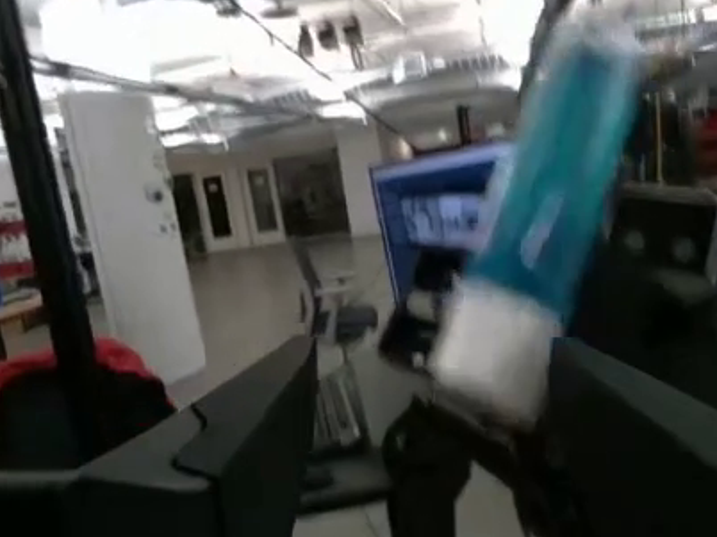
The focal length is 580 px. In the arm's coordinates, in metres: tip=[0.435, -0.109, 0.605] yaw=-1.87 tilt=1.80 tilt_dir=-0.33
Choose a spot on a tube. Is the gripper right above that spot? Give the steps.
Tube: pixel (548, 206)
Where the gripper would land: (436, 379)
Error right in the picture: about 0.027 m
Error up in the picture: about 0.011 m
Picture right, in the arm's axes = (cos(yaw), sin(yaw)) = (cos(-1.87), sin(-1.87)) = (-0.295, -0.956)
Picture up, in the arm's axes = (-sin(yaw), cos(yaw)) = (0.956, -0.295)
Move = error right * picture right + error up * picture up = 0.027 * (-0.295, -0.956) + 0.011 * (0.956, -0.295) = (0.003, -0.029) m
Target = tip + move = (0.435, -0.109) + (0.003, -0.029) = (0.438, -0.138) m
Length of the move = sqrt(0.003^2 + (-0.029)^2) = 0.029 m
Lined up (within 0.02 m)? 0.029 >= 0.02, so no
